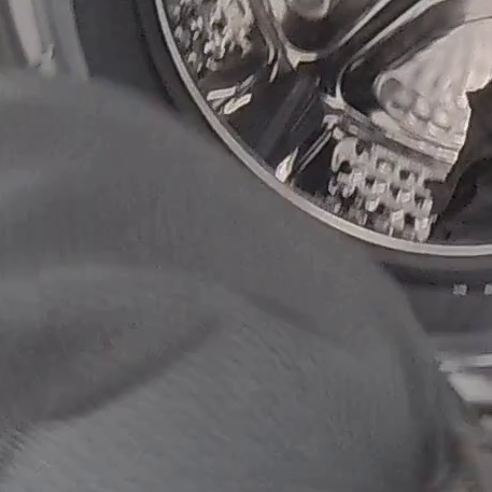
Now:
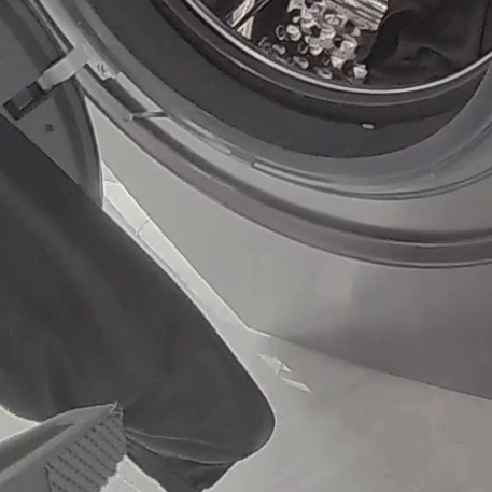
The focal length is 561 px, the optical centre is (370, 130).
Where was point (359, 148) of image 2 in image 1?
[465, 322]
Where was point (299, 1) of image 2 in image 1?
[348, 152]
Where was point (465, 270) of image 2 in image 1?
out of view
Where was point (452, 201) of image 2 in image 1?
out of view
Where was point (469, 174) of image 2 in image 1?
out of view
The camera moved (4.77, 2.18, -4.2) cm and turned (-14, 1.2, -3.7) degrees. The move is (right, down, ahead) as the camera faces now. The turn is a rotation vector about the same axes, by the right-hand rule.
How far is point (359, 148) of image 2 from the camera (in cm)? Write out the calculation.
In image 1: (465, 322)
Lens distortion: too large to triangulate
Depth ≈ 34.9 cm
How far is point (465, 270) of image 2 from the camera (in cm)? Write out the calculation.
In image 1: out of view, so can't triangulate
Depth ≈ 35.0 cm
